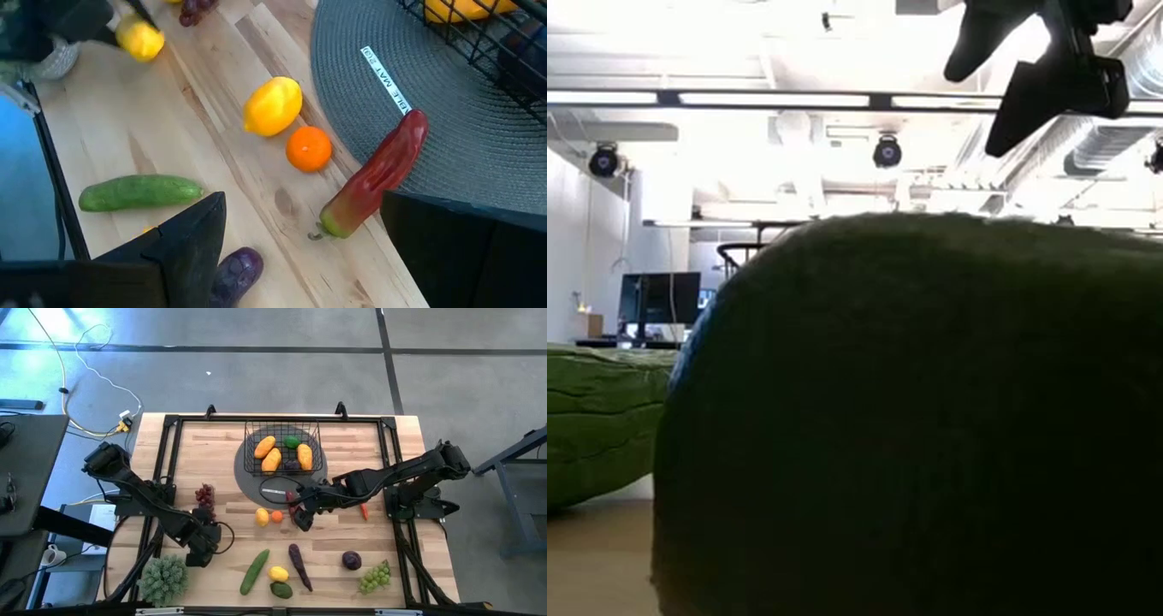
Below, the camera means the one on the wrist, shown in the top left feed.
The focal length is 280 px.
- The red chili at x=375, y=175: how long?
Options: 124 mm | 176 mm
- 124 mm
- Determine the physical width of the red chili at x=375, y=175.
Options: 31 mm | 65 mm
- 31 mm
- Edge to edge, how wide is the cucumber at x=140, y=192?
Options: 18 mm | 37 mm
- 37 mm
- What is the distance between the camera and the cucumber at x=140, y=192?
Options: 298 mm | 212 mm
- 298 mm
